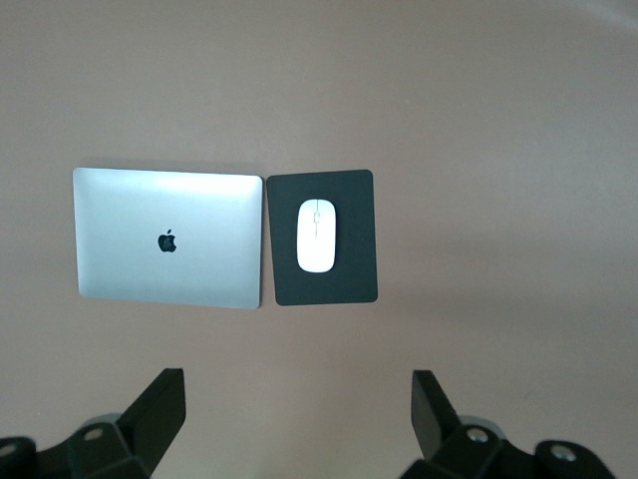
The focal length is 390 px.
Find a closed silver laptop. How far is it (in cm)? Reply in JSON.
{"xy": [165, 239], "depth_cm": 61.3}
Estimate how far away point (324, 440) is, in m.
0.659
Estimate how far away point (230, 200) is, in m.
0.597
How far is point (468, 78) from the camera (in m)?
0.563
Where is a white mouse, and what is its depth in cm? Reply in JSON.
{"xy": [317, 236], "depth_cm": 58.4}
